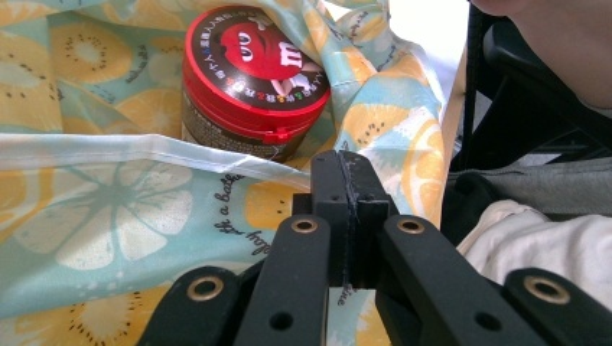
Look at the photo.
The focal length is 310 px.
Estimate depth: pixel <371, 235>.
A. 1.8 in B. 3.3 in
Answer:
B
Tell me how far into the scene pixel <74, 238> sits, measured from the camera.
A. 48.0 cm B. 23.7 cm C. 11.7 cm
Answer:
C
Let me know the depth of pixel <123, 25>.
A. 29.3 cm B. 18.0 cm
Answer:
B
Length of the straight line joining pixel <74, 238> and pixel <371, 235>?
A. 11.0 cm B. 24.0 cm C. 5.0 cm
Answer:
A
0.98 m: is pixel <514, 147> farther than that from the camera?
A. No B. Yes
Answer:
A
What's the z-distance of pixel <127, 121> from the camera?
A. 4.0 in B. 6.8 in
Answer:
B
